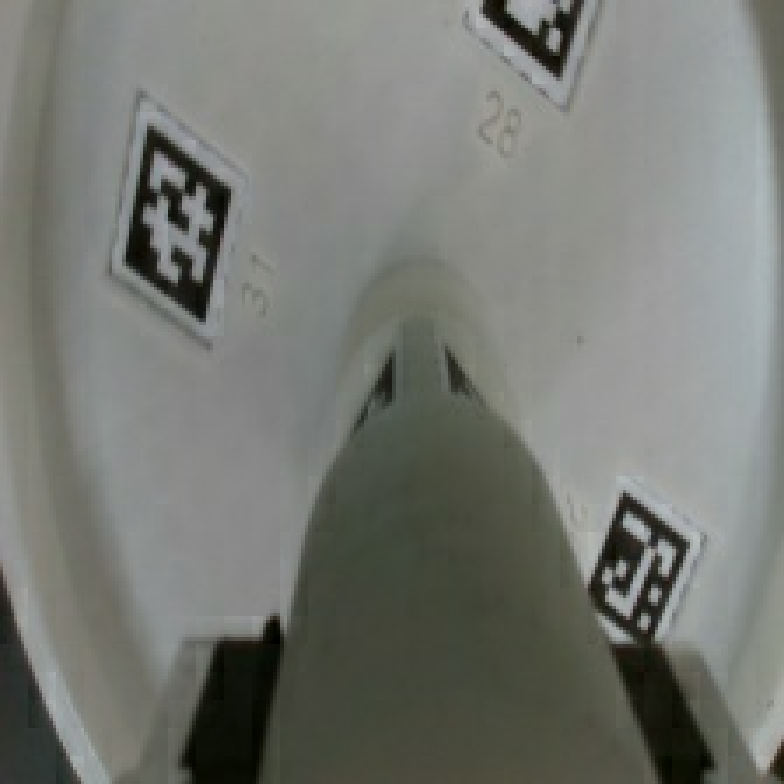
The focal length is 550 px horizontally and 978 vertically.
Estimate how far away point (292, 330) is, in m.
0.133
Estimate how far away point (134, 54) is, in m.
0.121
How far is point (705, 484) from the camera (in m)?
0.139
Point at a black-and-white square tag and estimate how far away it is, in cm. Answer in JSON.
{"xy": [180, 208], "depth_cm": 12.7}
